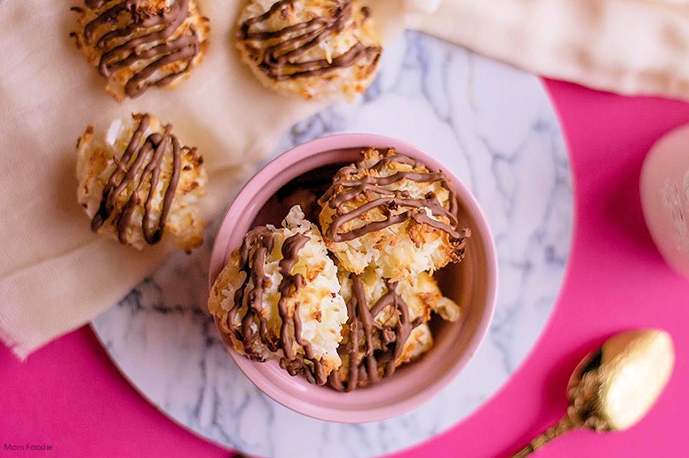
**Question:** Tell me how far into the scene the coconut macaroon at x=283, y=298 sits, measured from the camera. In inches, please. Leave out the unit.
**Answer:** 13.3

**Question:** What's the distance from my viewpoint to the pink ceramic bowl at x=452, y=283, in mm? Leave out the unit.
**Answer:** 384

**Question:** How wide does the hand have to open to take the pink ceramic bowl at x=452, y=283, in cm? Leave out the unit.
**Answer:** 9.2

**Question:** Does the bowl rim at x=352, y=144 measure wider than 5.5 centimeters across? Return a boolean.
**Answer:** True

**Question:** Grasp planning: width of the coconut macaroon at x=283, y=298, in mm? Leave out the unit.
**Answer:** 50

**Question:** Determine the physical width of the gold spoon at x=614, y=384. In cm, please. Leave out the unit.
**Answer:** 3.2

